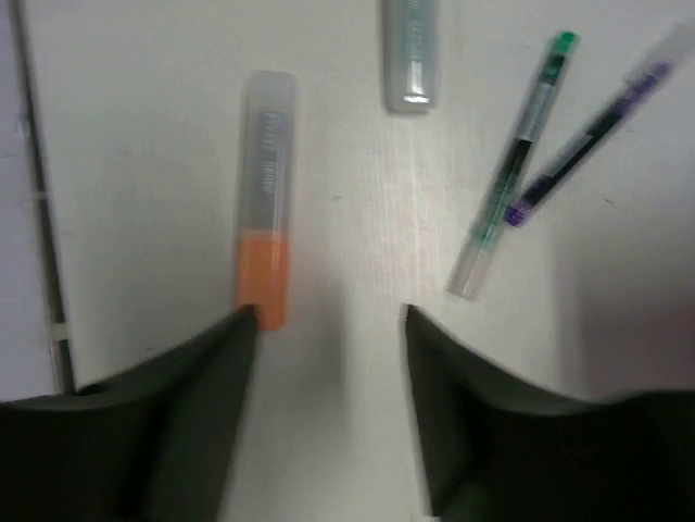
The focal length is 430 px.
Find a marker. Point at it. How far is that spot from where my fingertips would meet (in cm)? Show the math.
Where the fingertips would meet: at (329, 314), depth ~ 14.9 cm
Marker: at (474, 261), depth ~ 21.7 cm
Ahead = object depth - fingertip depth = 21.7 - 14.9 = 6.8 cm
Right of the fingertips ~ 7.1 cm
Down from the fingertips ~ -2.0 cm
Total distance = sqrt(ahead**2 + right**2 + down**2) = sqrt(6.8**2 + 7.1**2 + (-2.0)**2) = 10.0 cm
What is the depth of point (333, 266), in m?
0.211
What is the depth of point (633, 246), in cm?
22.5
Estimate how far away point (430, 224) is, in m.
0.214
